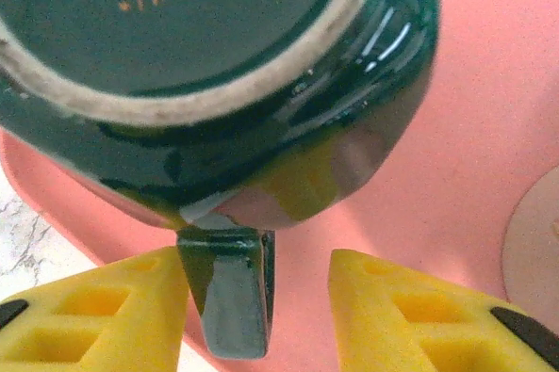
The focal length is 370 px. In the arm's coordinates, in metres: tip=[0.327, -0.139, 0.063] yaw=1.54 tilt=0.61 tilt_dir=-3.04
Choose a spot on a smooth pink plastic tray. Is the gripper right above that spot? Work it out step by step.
Smooth pink plastic tray: pixel (434, 211)
Where the gripper would land: (259, 267)
Offset right in the image ≈ 0.062 m
Offset up in the image ≈ 0.011 m
Image right, in the arm's axes = (cos(yaw), sin(yaw)) = (cos(1.54), sin(1.54)) = (0.031, 1.000)
Image up, in the arm's axes = (-sin(yaw), cos(yaw)) = (-1.000, 0.031)
Move = offset right · image right + offset up · image up = 0.062 · (0.031, 1.000) + 0.011 · (-1.000, 0.031) = (-0.009, 0.062) m
Goal = tip + move = (0.327, -0.139) + (-0.009, 0.062) = (0.318, -0.077) m
Distance to move = √((-0.009)² + 0.062²) = 0.063 m
Lined up (within 0.02 m)? 0.063 ≥ 0.02, so no
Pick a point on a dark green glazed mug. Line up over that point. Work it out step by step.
Dark green glazed mug: pixel (222, 79)
Where the gripper would land: (259, 267)
Offset right in the image ≈ 0.001 m
Offset up in the image ≈ 0.033 m
Image right, in the arm's axes = (cos(yaw), sin(yaw)) = (cos(1.54), sin(1.54)) = (0.031, 1.000)
Image up, in the arm's axes = (-sin(yaw), cos(yaw)) = (-1.000, 0.031)
Move = offset right · image right + offset up · image up = 0.001 · (0.031, 1.000) + 0.033 · (-1.000, 0.031) = (-0.033, 0.002) m
Goal = tip + move = (0.327, -0.139) + (-0.033, 0.002) = (0.294, -0.137) m
Distance to move = √((-0.033)² + 0.002²) = 0.033 m
Lined up already (within 0.02 m)? 0.033 ≥ 0.02, so no
